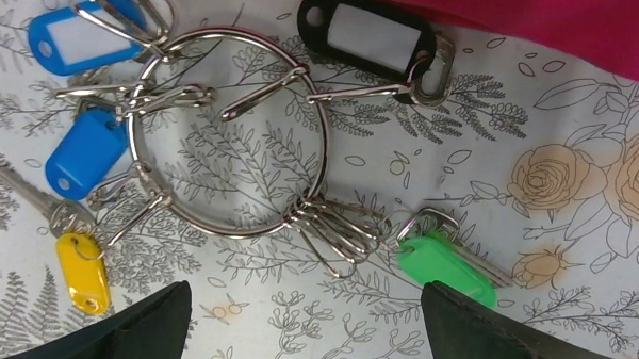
Would turning the camera to the right make the red cloth seen at 590,18 drift toward the edge of the frame?
=> no
Would cropping away the right half of the photo leave the blue key seen at 94,144 in it?
=> yes
To set a sponge in the same half of the image as the part of the red cloth seen at 590,18, should the robot put it in the left or right half?
=> right
In a per-half count of items, which half's total, right or left, does the blue key seen at 94,144 not add to?
=> right
